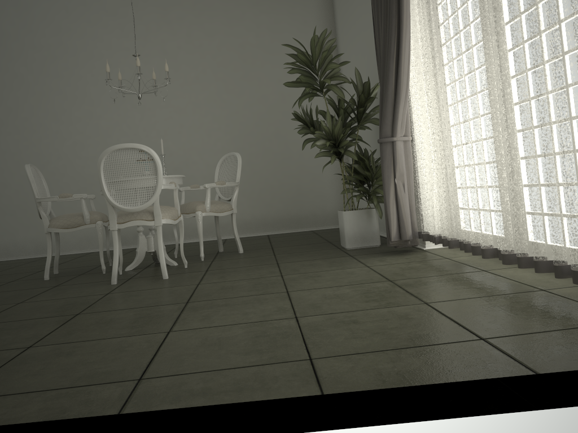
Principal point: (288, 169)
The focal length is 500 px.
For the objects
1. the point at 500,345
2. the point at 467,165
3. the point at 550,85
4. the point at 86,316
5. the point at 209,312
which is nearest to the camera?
the point at 500,345

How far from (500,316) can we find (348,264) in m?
1.74

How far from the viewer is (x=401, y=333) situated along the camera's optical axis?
1928 millimetres

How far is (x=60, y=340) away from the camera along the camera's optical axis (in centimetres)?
229

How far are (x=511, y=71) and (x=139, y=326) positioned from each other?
2238 mm

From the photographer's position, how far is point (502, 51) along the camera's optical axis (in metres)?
2.51

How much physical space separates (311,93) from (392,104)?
3.27ft

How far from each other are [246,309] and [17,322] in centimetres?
130

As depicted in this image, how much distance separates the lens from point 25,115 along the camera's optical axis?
692 cm

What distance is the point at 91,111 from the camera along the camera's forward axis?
22.9 ft

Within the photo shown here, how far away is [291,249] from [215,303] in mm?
2283

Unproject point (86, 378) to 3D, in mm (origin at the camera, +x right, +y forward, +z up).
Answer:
(-710, 1749, -733)

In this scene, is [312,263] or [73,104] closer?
[312,263]

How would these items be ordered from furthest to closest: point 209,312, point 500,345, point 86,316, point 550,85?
1. point 86,316
2. point 209,312
3. point 550,85
4. point 500,345

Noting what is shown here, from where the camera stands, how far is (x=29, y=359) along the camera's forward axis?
6.69ft

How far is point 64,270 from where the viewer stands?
4984 mm

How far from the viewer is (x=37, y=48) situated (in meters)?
6.98

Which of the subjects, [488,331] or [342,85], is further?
[342,85]

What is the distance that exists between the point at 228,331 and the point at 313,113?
529cm

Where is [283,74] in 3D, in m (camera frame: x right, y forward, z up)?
(-0.08, 7.21, 1.37)

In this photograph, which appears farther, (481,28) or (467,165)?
(467,165)

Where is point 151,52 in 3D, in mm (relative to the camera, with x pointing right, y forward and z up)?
(-1956, 7093, 1663)

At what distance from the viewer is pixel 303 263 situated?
13.2ft
